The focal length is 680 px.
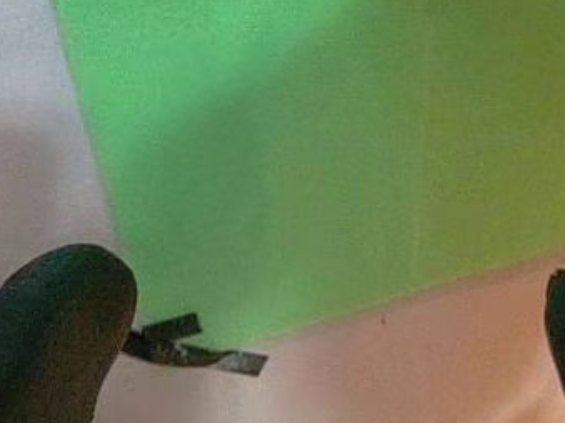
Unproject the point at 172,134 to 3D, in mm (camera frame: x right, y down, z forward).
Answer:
(-53, -36, 321)

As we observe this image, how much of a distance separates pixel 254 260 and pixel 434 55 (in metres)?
0.146

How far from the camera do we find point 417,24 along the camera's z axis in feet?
1.079

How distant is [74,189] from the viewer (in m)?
0.320

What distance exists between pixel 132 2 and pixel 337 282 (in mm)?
208

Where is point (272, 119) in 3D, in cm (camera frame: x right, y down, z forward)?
(-0.5, -4.5, 33.3)

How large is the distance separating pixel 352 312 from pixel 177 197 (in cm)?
15.2

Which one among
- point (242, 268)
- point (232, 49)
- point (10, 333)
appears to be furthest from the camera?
point (242, 268)

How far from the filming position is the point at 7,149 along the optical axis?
29.8cm

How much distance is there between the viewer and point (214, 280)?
379 mm

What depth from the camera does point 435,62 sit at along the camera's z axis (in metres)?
0.345

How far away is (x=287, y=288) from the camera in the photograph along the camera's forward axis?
0.402 m

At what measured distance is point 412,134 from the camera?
14.44 inches

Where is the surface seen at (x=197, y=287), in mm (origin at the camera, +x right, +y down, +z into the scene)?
(-48, 43, 378)

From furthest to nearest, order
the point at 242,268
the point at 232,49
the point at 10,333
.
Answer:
the point at 242,268 → the point at 232,49 → the point at 10,333

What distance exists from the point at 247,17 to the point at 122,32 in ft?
0.180

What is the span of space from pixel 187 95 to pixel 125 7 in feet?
0.161

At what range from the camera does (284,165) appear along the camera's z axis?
35.2 centimetres

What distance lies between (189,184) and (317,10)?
0.342ft

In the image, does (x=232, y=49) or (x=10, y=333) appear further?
(x=232, y=49)

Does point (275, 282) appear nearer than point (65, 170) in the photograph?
No

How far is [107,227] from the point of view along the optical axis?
1.109ft

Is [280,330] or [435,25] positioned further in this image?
[280,330]
